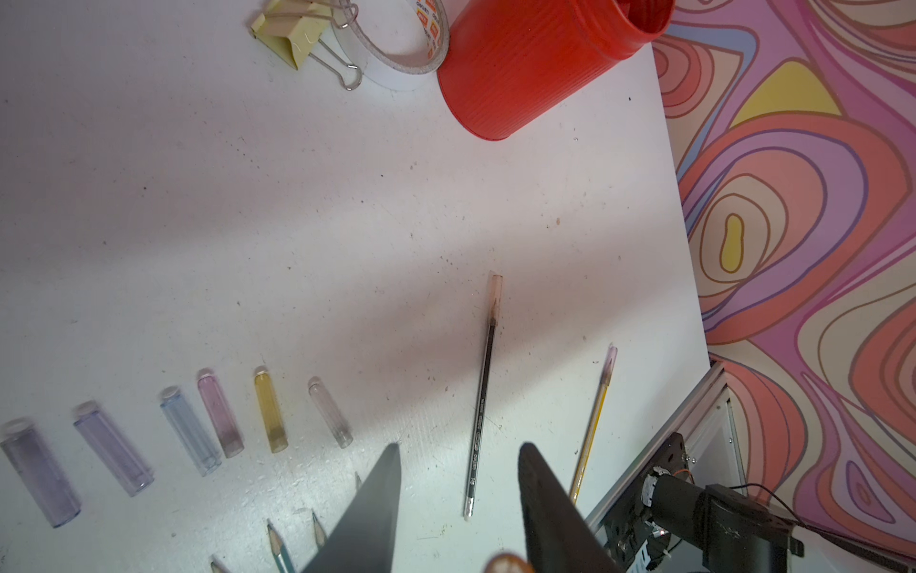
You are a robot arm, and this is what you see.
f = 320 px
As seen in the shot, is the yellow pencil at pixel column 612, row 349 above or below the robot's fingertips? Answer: above
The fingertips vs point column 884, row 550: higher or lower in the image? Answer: higher
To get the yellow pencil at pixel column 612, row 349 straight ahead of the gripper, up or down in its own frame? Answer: down
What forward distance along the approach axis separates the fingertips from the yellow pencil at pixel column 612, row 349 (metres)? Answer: 0.272
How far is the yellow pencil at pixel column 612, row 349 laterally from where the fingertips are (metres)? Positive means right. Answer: 0.199
